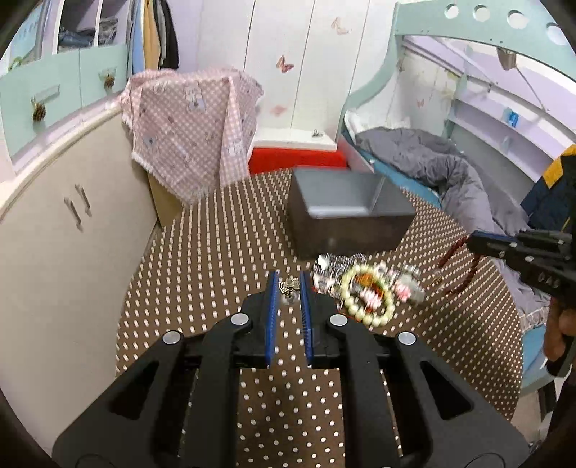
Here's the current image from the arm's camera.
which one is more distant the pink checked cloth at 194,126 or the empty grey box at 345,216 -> The pink checked cloth.
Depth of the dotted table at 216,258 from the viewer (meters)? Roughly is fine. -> 0.24m.
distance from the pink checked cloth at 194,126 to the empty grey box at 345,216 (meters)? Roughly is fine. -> 0.82m.
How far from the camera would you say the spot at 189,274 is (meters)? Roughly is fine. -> 0.21m.
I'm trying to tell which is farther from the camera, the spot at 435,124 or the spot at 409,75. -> The spot at 435,124.
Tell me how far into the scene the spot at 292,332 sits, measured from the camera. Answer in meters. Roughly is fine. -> 0.18m.
